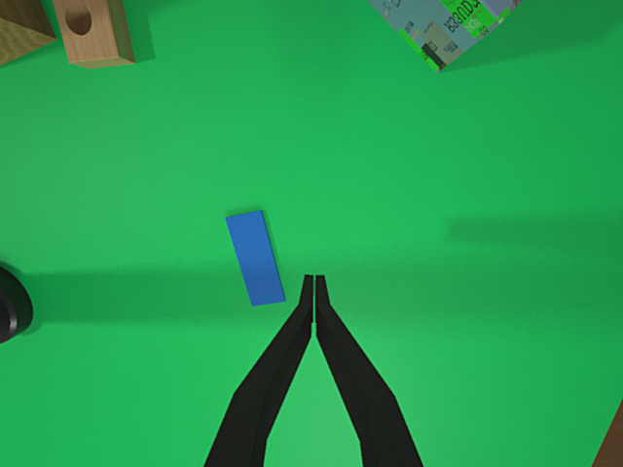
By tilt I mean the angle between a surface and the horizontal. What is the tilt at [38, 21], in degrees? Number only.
90
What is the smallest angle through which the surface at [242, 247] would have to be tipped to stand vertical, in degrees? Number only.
90
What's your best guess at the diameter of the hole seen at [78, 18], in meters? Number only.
0.02
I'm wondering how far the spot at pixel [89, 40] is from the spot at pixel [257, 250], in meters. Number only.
0.20
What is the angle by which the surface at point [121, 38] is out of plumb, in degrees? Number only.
0
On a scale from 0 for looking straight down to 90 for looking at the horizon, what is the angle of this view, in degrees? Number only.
18
